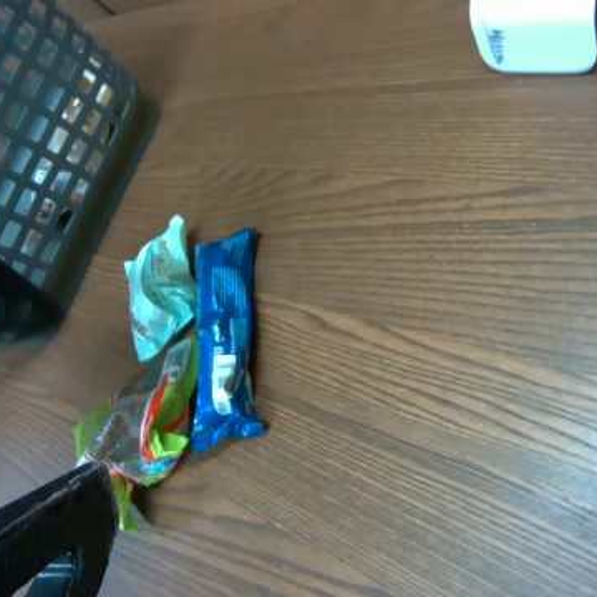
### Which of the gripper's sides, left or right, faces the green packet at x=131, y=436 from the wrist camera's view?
left

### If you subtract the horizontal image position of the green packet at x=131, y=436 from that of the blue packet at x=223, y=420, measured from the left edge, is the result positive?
yes

